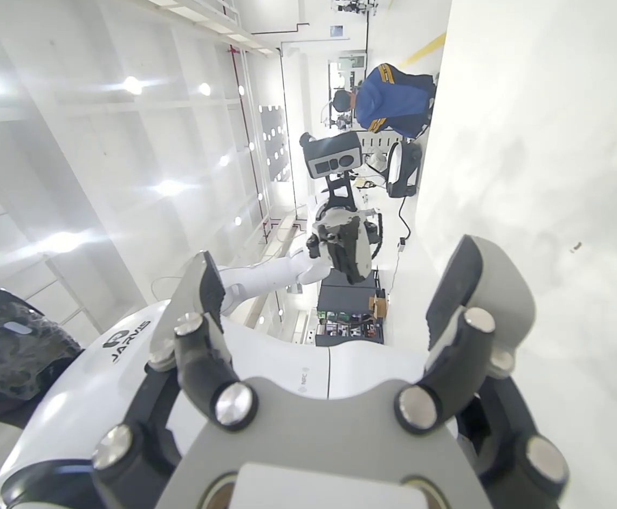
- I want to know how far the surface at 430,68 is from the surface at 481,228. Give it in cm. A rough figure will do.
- About 299 cm.
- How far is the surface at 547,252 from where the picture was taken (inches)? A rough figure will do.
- I'd say 8 in.
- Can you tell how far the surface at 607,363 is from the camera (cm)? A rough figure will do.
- Maybe 16 cm.
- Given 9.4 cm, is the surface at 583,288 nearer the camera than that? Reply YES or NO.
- NO
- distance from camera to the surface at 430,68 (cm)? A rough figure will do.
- About 231 cm.
